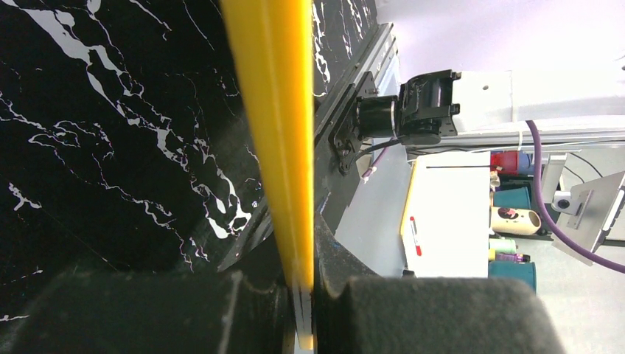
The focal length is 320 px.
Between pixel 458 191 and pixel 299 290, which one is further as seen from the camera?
pixel 458 191

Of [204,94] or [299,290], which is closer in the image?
[299,290]

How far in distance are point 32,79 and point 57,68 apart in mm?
13

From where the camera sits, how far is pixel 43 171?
15.3cm

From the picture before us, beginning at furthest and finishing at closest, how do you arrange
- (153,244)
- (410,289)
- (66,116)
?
(153,244) > (66,116) > (410,289)

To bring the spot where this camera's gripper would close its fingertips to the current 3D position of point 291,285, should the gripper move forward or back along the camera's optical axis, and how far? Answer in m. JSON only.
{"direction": "back", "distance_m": 0.070}

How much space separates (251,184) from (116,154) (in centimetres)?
12.4

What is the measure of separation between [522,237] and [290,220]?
338.4 centimetres

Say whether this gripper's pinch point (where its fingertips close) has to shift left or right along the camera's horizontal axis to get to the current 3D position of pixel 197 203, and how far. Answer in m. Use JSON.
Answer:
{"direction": "left", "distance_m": 0.078}

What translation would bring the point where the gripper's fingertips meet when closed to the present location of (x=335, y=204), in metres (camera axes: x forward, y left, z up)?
(0.294, -0.043, -0.016)

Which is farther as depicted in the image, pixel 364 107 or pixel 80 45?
pixel 364 107

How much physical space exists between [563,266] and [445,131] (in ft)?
9.615

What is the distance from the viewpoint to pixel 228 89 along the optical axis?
0.262 m

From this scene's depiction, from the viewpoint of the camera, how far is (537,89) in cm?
34.8

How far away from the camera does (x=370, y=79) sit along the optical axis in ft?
1.795

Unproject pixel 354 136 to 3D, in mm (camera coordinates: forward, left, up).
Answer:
(479, -71, 65)

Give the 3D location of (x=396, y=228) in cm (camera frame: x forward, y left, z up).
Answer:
(74.0, -20.9, -11.3)

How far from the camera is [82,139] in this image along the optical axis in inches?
6.61

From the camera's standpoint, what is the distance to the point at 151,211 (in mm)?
203

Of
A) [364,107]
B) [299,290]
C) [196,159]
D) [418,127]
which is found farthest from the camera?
[364,107]

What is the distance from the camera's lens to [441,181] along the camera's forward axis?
3.234 m

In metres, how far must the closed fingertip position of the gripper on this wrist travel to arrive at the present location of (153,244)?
0.114

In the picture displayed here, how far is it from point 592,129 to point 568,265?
2570 mm

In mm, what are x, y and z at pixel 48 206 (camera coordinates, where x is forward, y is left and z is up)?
(155, 127, -13)

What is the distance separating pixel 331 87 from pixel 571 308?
9.392 ft

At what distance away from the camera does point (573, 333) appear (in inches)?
85.87

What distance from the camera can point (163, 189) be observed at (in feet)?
0.692
